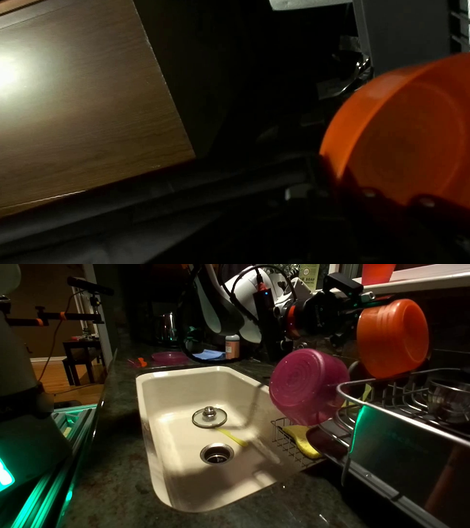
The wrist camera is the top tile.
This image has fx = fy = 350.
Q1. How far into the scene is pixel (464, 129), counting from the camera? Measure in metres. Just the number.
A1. 0.182

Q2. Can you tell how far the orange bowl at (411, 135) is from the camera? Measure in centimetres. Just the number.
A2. 18.5

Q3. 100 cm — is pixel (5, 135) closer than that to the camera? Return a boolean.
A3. true

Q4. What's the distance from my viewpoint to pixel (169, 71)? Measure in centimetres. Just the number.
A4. 70.6

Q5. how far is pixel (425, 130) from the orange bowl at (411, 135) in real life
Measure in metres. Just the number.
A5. 0.007

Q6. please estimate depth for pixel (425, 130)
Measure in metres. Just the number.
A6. 0.184

